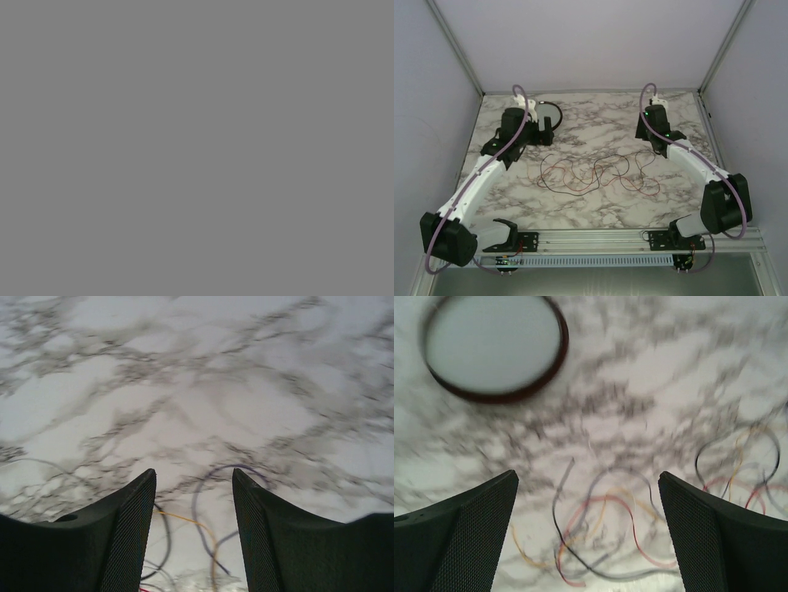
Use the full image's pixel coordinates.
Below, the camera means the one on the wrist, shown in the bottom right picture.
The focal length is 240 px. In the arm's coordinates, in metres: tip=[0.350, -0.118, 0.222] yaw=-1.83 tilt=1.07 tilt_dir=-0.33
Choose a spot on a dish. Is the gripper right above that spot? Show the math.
Dish: pixel (496, 345)
Where the gripper would land: (567, 483)
Gap right in the image ≈ -0.109 m
Gap up in the image ≈ 0.195 m
Image right, in the arm's axes = (cos(yaw), sin(yaw)) = (cos(-1.83), sin(-1.83)) = (-0.256, -0.967)
Image up, in the arm's axes = (-sin(yaw), cos(yaw)) = (0.967, -0.256)
Move = gap right · image right + gap up · image up = -0.109 · (-0.256, -0.967) + 0.195 · (0.967, -0.256) = (0.216, 0.055) m
Target = tip + move = (0.350, -0.118) + (0.216, 0.055) = (0.566, -0.063) m
Distance to move = √(0.216² + 0.055²) = 0.223 m
Lined up (within 0.02 m)? 0.223 ≥ 0.02, so no
